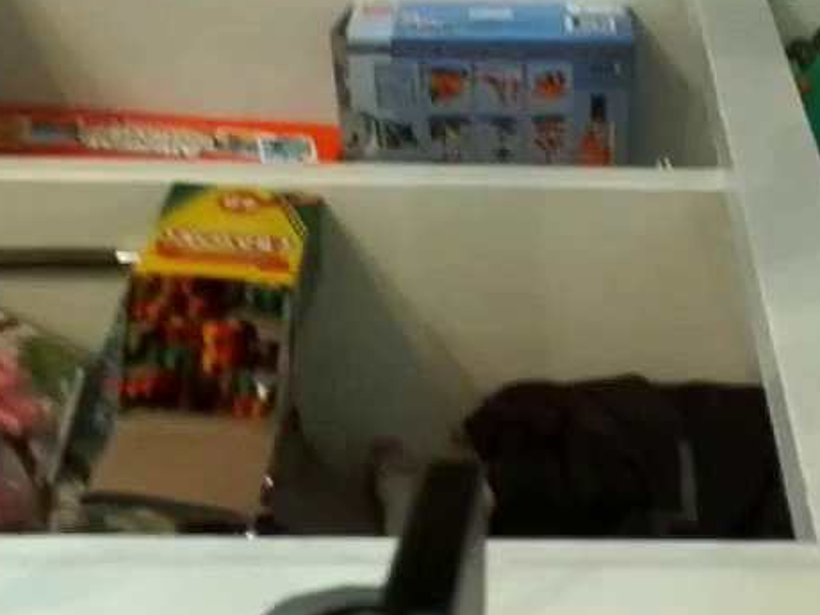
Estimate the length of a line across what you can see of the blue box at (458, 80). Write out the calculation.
Real span ≈ 19.8 cm
Edges: (336, 78), (632, 85)
Span in pixels = sqrt((632 - 336)^2 + (85 - 78)^2) = 296 px
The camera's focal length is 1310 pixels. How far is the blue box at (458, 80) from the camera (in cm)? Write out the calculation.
Depth = focal length * real span / span in pixels = 1310 * 19.8 / 296 = 87.6 cm
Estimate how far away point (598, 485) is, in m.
0.69
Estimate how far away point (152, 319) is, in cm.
60.3
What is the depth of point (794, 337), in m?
0.52
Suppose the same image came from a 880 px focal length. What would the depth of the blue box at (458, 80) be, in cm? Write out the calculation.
Depth = focal length * real span / span in pixels = 880 * 19.8 / 296 = 58.9 cm
